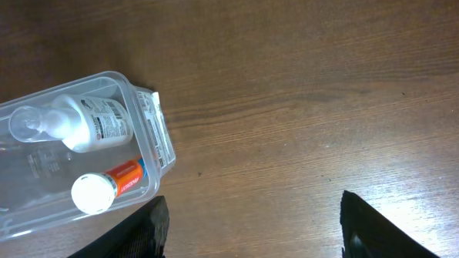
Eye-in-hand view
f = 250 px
1. Looking at the image, is the container located at (41, 166) situated on the gripper's left or right?
left
2. Camera-to-container located at (41, 166) range? A rough figure will do.
roughly 14 in
